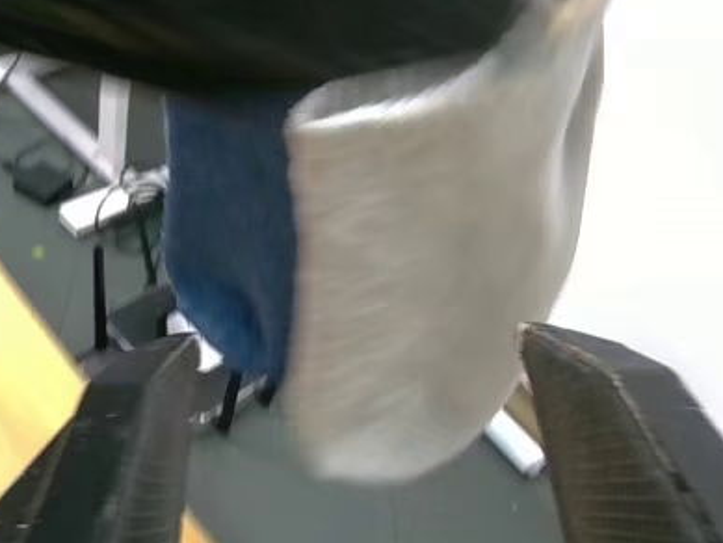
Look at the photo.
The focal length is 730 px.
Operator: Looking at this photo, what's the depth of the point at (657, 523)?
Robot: 0.069 m
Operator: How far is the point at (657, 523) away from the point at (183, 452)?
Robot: 0.054 m
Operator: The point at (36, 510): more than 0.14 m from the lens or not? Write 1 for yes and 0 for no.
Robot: 0
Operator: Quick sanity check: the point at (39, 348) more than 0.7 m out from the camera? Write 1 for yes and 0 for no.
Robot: 0
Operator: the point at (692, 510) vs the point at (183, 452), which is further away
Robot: The point at (183, 452)
